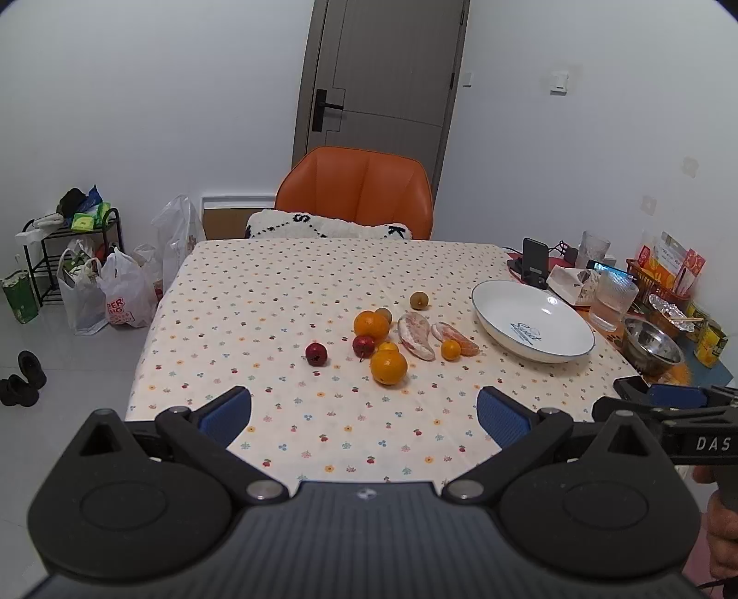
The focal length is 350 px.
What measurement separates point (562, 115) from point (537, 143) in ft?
0.605

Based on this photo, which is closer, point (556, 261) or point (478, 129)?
point (556, 261)

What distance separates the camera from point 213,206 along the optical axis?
1647mm

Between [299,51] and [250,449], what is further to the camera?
[299,51]

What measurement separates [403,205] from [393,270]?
43.4cm

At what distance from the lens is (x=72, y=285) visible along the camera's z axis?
1.208 m

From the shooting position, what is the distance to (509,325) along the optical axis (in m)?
0.499

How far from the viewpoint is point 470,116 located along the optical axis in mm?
1611

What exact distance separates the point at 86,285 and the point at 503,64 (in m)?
2.273

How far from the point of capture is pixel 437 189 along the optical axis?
2013mm

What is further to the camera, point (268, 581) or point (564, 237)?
point (564, 237)

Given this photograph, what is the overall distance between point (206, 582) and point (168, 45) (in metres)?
2.027

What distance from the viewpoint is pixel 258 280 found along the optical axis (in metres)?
0.522

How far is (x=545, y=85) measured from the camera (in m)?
1.075

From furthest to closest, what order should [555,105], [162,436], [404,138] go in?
[404,138] > [555,105] > [162,436]

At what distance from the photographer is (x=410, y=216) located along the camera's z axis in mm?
968

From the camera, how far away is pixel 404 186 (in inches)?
38.53

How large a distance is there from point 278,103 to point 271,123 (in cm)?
11.5

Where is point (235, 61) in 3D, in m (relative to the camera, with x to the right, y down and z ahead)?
(-0.668, -1.259, 1.321)

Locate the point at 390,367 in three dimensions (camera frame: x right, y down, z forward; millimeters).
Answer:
(25, 61, 352)

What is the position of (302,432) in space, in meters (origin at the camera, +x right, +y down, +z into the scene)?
(-0.058, 0.113, 0.296)

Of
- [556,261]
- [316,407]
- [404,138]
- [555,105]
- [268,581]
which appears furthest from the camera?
[404,138]

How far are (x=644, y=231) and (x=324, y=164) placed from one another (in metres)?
1.042
